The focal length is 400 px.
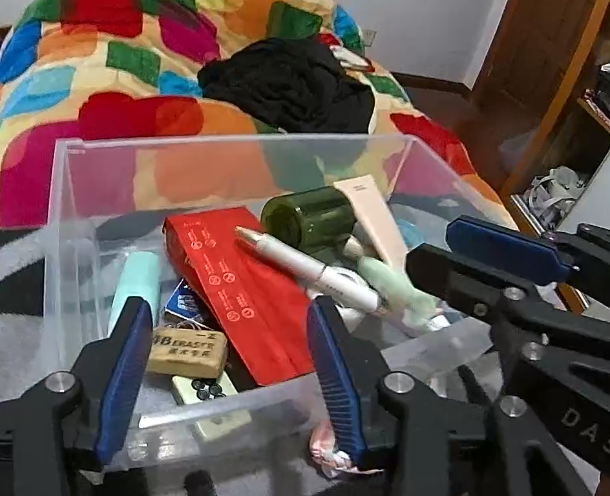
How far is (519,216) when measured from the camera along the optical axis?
1.445m

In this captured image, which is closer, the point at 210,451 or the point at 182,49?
the point at 210,451

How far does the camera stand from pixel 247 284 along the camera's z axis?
0.206m

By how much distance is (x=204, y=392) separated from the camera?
0.553ft

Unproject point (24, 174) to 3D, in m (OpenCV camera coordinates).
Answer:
(-0.279, -0.069, 0.322)

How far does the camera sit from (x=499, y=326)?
4.37 inches

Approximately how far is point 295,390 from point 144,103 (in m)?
0.444

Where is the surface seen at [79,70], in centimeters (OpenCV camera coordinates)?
(-33.6, -26.7, 48.7)

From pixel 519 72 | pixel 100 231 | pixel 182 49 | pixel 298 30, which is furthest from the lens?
pixel 519 72

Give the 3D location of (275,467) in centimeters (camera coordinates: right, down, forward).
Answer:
(-0.9, 10.5, 16.9)

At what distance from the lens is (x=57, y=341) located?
10.7cm

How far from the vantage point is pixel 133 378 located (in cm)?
9.0

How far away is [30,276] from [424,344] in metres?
0.212

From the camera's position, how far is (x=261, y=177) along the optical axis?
0.834 ft

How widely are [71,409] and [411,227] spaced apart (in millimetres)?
287

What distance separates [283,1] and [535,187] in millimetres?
1241

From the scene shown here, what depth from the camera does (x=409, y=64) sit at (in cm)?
212.1

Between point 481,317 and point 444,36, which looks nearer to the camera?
point 481,317

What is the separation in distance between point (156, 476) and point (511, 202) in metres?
1.634

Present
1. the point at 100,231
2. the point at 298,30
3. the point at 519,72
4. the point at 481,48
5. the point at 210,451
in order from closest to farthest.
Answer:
the point at 210,451 → the point at 100,231 → the point at 298,30 → the point at 519,72 → the point at 481,48

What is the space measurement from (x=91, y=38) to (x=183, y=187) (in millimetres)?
523

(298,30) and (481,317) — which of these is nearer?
(481,317)

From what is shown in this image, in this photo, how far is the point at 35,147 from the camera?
34.4cm
